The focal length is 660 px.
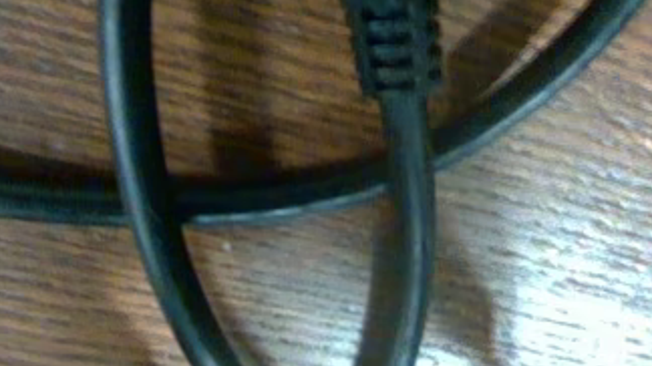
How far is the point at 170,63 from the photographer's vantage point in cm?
8.3

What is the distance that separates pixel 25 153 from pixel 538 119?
6.9 cm

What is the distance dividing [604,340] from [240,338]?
0.059m

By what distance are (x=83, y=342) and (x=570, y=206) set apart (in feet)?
0.242

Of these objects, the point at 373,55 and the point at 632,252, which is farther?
the point at 632,252

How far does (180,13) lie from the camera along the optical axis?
0.267ft

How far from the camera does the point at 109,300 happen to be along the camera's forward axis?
9.3cm

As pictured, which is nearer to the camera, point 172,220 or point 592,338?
point 172,220

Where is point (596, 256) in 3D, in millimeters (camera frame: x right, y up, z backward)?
(42, -12, -100)

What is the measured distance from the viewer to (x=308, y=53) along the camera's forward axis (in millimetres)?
85

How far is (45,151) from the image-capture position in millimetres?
85

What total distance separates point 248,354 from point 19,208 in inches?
1.49

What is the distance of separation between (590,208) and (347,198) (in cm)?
3.8

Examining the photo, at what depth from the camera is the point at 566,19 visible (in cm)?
8.7

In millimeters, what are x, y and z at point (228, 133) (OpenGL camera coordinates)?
(-13, 6, -87)

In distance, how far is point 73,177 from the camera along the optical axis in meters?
0.086

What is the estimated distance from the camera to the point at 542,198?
95 millimetres

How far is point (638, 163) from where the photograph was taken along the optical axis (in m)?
0.095

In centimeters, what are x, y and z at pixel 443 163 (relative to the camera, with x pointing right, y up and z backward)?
(1.6, 0.3, -8.9)

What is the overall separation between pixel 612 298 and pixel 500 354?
20 mm
